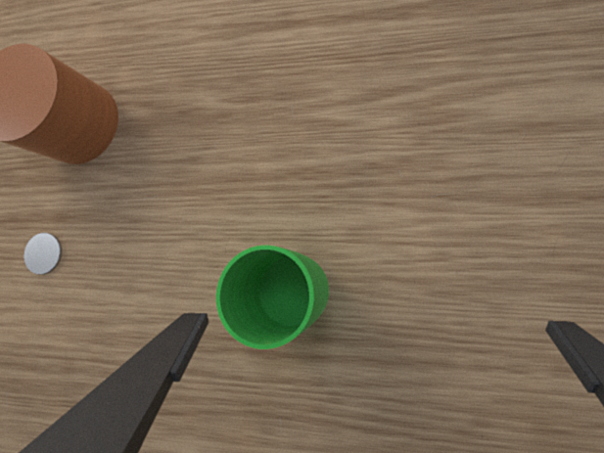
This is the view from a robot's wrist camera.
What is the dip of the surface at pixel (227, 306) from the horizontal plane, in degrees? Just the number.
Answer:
89
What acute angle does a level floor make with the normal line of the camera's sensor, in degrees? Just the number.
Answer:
73
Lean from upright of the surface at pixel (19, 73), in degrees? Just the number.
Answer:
90
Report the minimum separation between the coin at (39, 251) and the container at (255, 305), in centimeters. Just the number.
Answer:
12.5
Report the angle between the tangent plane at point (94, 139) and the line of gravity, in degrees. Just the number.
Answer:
0
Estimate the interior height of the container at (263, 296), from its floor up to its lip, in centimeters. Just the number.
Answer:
4.0
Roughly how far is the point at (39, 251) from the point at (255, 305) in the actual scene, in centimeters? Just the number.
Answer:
14.4
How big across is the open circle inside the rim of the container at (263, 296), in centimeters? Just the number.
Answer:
3.8
